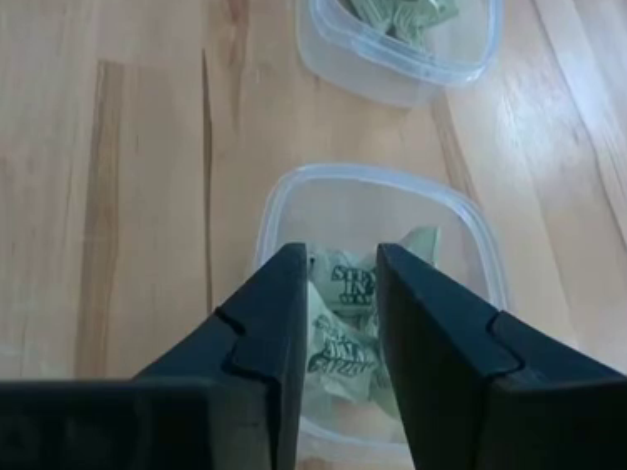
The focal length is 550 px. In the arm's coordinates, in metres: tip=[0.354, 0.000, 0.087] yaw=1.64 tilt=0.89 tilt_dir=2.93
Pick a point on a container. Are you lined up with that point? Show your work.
Container: pixel (322, 205)
Where the gripper would land if lowered straight down: (242, 356)
Error right in the image ≈ 0.015 m
Error up in the image ≈ 0.042 m
Image right, in the arm's axes = (cos(yaw), sin(yaw)) = (cos(1.64), sin(1.64)) = (-0.069, 0.998)
Image up, in the arm's axes = (-sin(yaw), cos(yaw)) = (-0.998, -0.069)
Move = error right · image right + error up · image up = 0.015 · (-0.069, 0.998) + 0.042 · (-0.998, -0.069) = (-0.043, 0.012) m
New position = tip + move = (0.354, 0.000) + (-0.043, 0.012) = (0.311, 0.012) m
Length of the move = √((-0.043)² + 0.012²) = 0.045 m
Lined up (within 0.02 m)? 0.045 ≥ 0.02, so no
